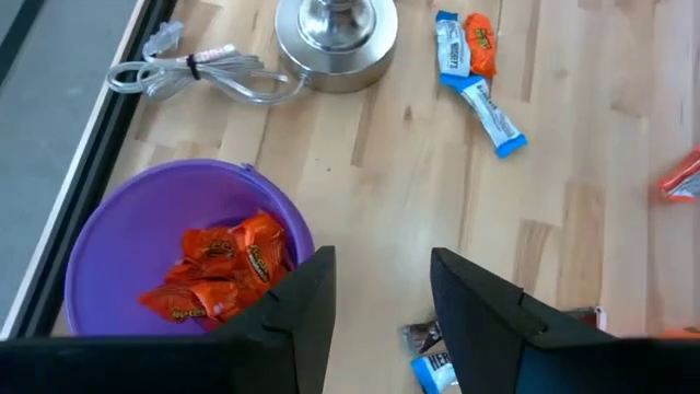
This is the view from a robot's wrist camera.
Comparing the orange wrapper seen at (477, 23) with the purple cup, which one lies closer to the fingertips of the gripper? purple cup
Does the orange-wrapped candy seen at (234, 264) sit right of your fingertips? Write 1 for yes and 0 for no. 0
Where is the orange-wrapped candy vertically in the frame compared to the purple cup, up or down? down
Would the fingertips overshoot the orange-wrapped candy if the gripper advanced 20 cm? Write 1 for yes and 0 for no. 1
